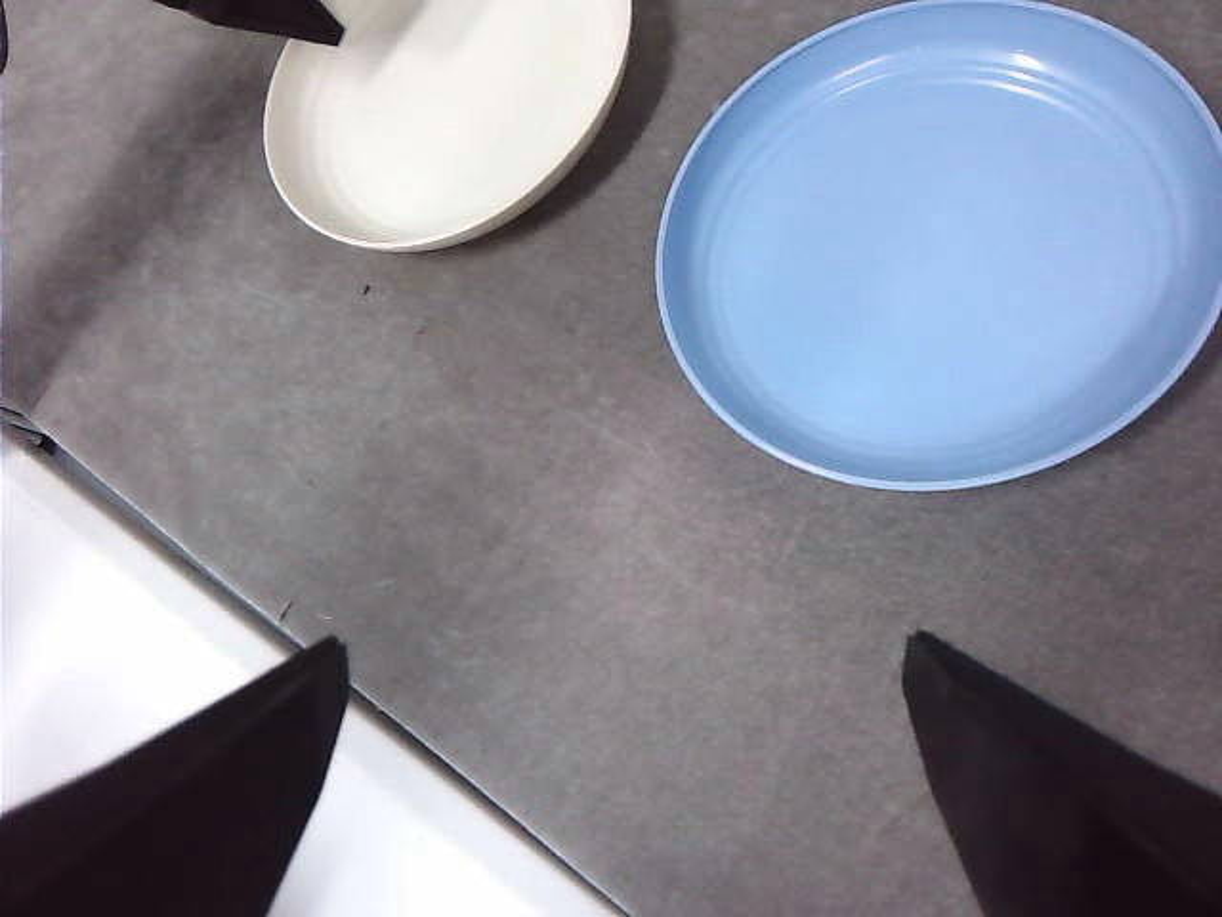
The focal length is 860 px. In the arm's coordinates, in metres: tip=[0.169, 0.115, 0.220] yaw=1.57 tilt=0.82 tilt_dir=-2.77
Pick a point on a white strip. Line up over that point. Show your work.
White strip: at (113, 650)
Where the gripper would land: (835, 745)
Offset right in the picture: about -0.329 m
Offset up in the picture: about 0.046 m
Picture right, in the arm's axes = (cos(yaw), sin(yaw)) = (cos(1.57), sin(1.57)) = (0.001, 1.000)
Picture up, in the arm's axes = (-sin(yaw), cos(yaw)) = (-1.000, 0.001)
Move = offset right * picture right + offset up * picture up = -0.329 * (0.001, 1.000) + 0.046 * (-1.000, 0.001) = (-0.046, -0.329) m
New position = tip + move = (0.169, 0.115) + (-0.046, -0.329) = (0.123, -0.214) m
Distance to move = sqrt((-0.046)^2 + (-0.329)^2) = 0.332 m
Lined up before the move (within 0.02 m)? 0.332 >= 0.02, so no
